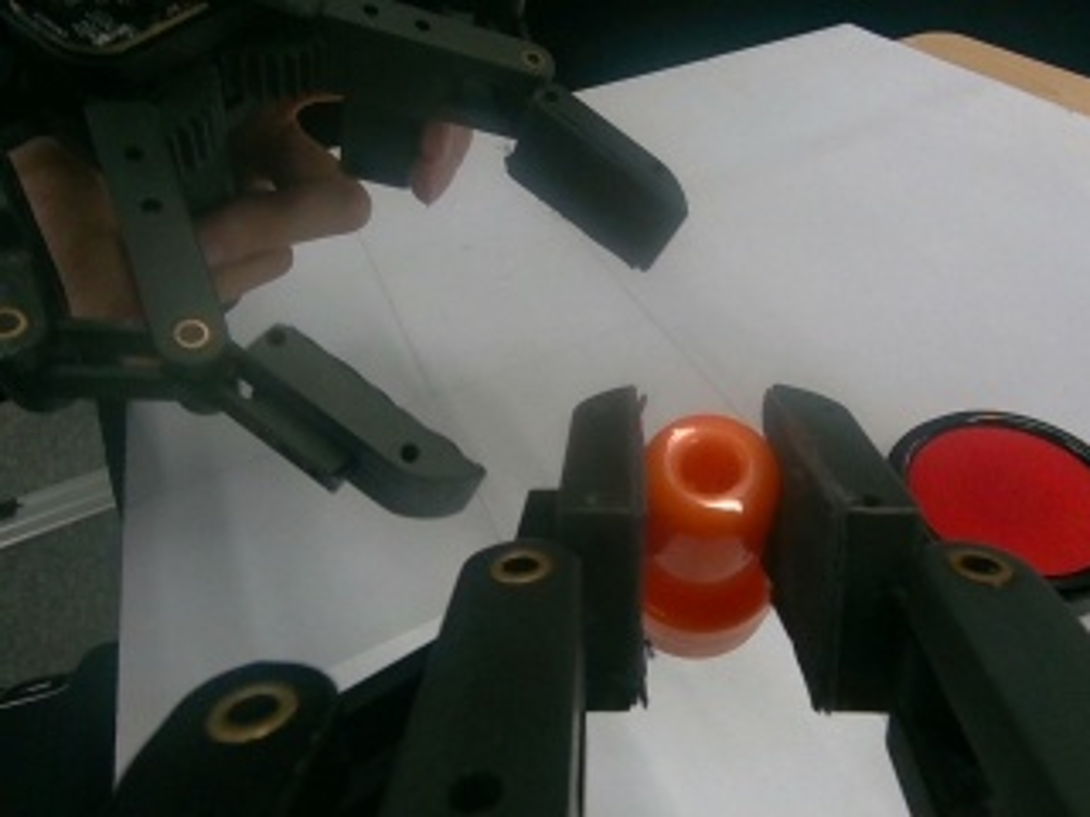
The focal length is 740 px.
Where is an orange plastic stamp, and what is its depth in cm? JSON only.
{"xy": [703, 532], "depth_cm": 9.1}
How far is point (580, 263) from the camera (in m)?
0.337
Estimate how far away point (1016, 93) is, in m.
0.443
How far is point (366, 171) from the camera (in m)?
0.178
